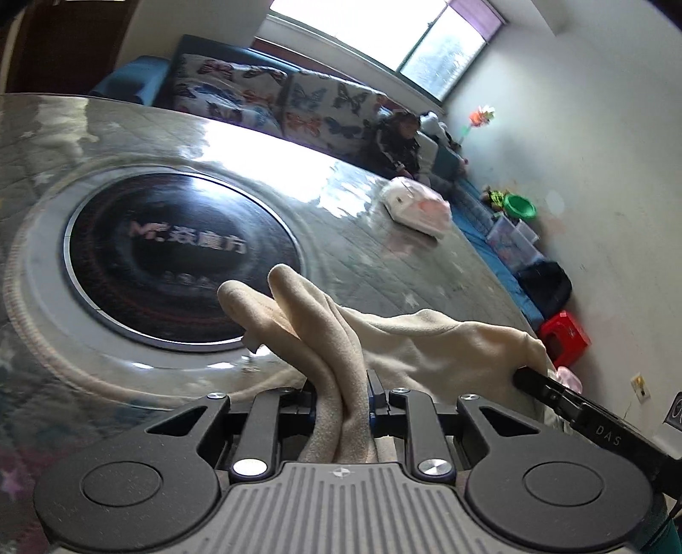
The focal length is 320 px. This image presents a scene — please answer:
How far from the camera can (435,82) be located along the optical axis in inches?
99.71

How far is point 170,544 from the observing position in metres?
0.035

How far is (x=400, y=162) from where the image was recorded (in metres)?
1.744

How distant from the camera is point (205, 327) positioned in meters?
0.208

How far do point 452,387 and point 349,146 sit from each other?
6.029ft

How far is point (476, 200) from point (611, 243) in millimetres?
1098

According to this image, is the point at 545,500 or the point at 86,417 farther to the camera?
the point at 86,417

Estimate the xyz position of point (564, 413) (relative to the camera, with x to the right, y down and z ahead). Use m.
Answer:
(0.149, 0.076, 0.165)

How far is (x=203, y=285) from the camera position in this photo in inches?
9.13

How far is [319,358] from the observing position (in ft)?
0.421

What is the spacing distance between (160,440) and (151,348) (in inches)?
5.32

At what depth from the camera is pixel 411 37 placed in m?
2.093

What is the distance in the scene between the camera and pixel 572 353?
1.502m

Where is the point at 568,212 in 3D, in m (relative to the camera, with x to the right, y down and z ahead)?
(1.597, -0.621, 1.762)

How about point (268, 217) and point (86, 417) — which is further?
point (268, 217)

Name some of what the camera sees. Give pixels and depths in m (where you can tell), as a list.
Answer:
- round black hob (179,260): 0.235 m
- pink-and-white tissue pack (415,206): 0.509 m
- cream garment (409,341)

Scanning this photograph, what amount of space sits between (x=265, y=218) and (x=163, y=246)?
13.1 centimetres

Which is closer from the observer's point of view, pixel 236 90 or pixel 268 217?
pixel 268 217
